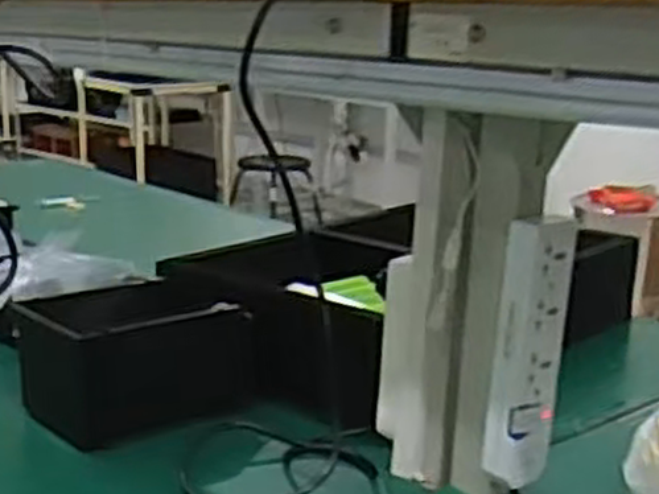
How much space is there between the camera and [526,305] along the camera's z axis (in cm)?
82.7

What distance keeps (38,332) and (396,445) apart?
0.361 metres

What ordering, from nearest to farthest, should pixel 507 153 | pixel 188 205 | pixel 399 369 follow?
pixel 507 153 < pixel 399 369 < pixel 188 205

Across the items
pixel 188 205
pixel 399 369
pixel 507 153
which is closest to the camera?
pixel 507 153

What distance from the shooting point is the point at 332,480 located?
0.899 m

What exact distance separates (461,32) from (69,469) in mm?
518

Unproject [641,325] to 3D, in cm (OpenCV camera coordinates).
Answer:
(41.1, 10.7, 141.7)

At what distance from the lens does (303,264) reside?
117.5cm

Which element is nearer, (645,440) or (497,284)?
(497,284)

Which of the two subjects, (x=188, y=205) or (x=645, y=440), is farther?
(x=188, y=205)

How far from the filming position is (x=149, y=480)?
35.47 inches

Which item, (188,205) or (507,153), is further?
(188,205)

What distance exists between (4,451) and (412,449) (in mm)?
394

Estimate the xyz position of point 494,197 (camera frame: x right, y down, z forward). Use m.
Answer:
(0.128, -0.038, 0.832)

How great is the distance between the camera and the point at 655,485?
0.884m

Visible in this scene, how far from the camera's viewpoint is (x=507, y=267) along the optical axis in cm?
83.0

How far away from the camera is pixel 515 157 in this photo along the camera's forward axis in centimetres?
81.5

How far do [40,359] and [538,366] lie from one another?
1.561 feet

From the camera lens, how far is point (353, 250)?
1.163 m

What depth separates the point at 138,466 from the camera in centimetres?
92.7

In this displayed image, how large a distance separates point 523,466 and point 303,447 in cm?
22.4

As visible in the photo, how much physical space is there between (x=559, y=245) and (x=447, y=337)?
0.424ft

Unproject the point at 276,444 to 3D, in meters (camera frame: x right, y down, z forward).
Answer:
(-0.051, 0.190, 0.982)
